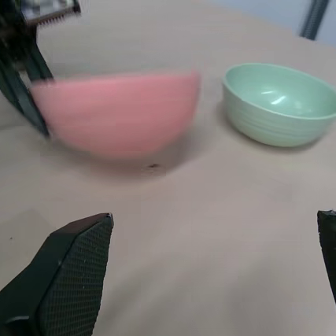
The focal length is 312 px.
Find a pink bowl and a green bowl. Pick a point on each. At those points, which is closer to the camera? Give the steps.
Pink bowl: at (119, 109), depth ≈ 20.5 cm
Green bowl: at (283, 101), depth ≈ 37.9 cm
Comparison: 20.5 < 37.9
Closer to the camera: pink bowl
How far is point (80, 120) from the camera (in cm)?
20.8
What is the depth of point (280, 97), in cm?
37.8
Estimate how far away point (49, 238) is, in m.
0.075
